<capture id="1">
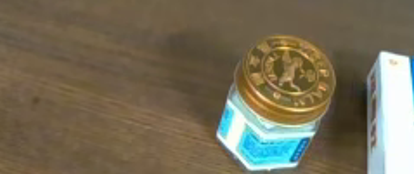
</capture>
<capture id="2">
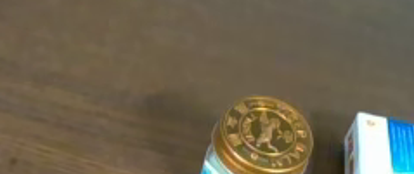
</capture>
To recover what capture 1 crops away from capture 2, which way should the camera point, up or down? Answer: Up.
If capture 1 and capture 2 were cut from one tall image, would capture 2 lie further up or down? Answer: Up.
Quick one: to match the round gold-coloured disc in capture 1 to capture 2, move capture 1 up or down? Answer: Down.
